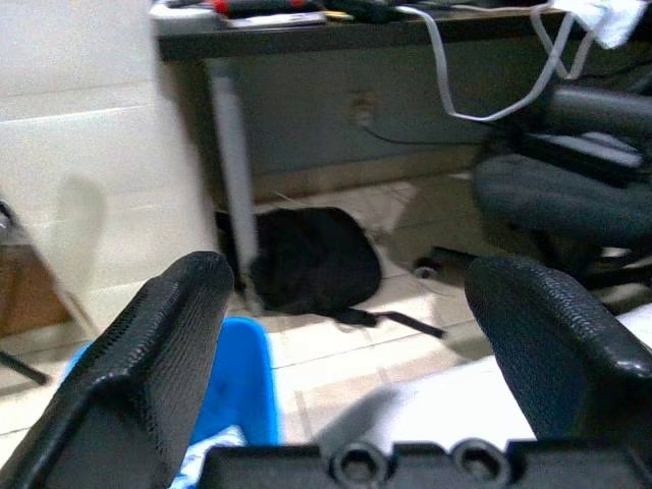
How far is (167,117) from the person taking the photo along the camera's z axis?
610 millimetres

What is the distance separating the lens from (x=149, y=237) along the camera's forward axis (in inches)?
28.64

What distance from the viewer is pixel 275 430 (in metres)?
0.465

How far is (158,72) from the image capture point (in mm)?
570

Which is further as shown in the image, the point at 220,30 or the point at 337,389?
the point at 337,389

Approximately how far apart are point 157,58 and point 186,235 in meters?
0.309

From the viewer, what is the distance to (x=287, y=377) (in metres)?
0.864

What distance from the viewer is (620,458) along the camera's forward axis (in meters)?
0.051

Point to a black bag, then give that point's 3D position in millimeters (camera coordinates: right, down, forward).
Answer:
(306, 256), at (-45, 38, 953)

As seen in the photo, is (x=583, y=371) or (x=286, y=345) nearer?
(x=583, y=371)

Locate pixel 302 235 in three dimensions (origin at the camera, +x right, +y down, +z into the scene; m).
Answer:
(-0.057, -0.010, 1.001)

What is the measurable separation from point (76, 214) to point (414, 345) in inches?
27.67

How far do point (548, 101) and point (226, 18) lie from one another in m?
0.425

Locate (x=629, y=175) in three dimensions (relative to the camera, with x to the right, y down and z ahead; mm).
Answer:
(508, -107, 685)

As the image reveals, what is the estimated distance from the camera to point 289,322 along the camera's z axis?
0.962 meters

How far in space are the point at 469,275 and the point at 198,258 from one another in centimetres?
6.7

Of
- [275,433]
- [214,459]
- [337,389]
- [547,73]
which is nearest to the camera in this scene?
[214,459]

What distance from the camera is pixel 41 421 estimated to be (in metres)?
0.067
